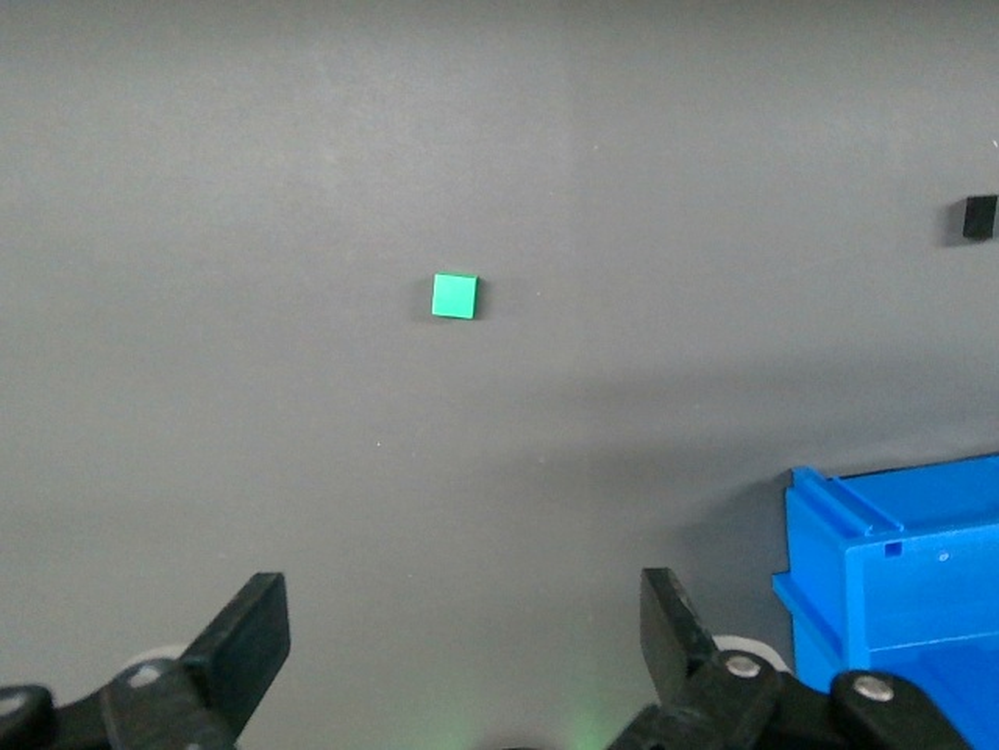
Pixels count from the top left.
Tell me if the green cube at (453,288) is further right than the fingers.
Nope
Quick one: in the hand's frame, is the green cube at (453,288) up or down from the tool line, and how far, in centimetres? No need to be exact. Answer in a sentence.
The TCP, moving up or down in the gripper's own frame to center on the green cube at (453,288), needs to go 11 centimetres up.
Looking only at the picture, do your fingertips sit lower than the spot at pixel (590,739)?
Nope.
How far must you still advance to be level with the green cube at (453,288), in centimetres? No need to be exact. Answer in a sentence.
The approach-axis offset between the TCP and the green cube at (453,288) is 38 centimetres.
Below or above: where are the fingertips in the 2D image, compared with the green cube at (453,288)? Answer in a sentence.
In the 2D image, the fingertips are below the green cube at (453,288).
